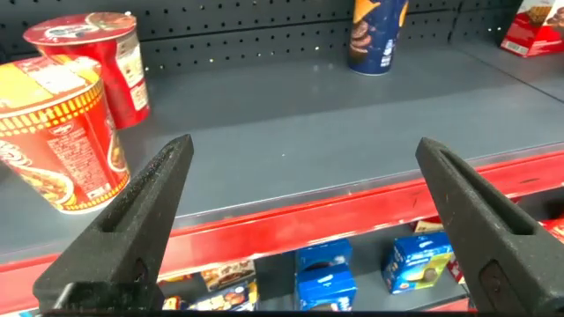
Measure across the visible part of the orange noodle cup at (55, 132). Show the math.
Actual size ≈ 12.2 cm
Opposite edges: (35, 58), (78, 213)
Size in the image = √((78 - 35)² + (213 - 58)²) = 161 px
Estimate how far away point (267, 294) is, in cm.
57.8
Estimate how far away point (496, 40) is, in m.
0.508
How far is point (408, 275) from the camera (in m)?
0.534
